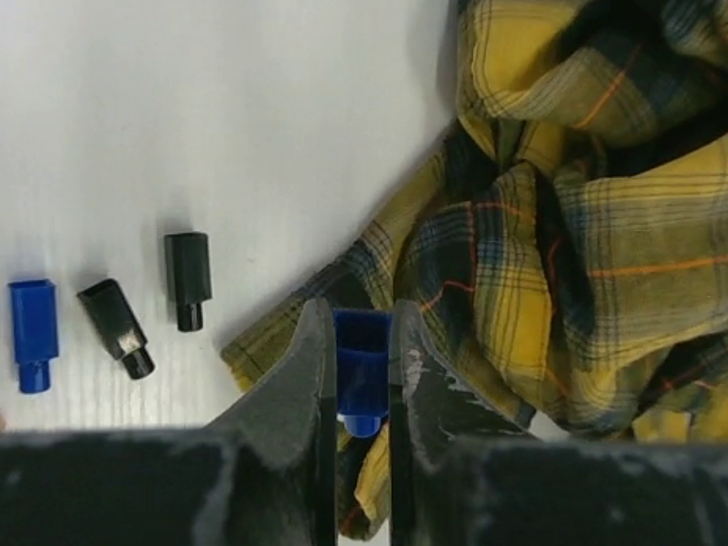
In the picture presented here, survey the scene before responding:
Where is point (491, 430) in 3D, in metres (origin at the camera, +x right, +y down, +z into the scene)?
(0.016, 0.019, 0.076)

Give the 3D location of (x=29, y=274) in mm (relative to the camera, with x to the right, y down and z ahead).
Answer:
(-102, 0, 189)

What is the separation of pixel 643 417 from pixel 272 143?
0.275 metres

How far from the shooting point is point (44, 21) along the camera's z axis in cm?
17.9

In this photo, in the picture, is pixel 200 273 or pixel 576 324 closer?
pixel 200 273

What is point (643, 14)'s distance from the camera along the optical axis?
0.800 ft

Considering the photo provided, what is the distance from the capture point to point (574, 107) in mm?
229

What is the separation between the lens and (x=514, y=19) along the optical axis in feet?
0.762

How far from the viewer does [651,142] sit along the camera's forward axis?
0.838 feet

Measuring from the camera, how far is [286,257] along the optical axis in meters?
0.238

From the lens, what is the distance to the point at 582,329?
227mm

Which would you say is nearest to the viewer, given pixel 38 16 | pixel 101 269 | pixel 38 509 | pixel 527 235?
pixel 38 509

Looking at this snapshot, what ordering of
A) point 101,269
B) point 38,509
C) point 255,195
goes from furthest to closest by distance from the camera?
point 255,195 → point 101,269 → point 38,509

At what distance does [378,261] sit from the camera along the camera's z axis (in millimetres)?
245

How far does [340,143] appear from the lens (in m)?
0.244

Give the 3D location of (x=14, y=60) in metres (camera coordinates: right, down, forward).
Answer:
(-0.103, -0.062, 0.177)

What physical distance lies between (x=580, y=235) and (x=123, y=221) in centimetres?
15.9

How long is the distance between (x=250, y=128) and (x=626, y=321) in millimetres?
151

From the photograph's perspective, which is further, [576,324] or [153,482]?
[576,324]

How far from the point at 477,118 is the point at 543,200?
0.045 m

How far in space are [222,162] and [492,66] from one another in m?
0.108

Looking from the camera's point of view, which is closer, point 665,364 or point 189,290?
point 189,290

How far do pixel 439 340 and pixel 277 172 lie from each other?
0.305ft
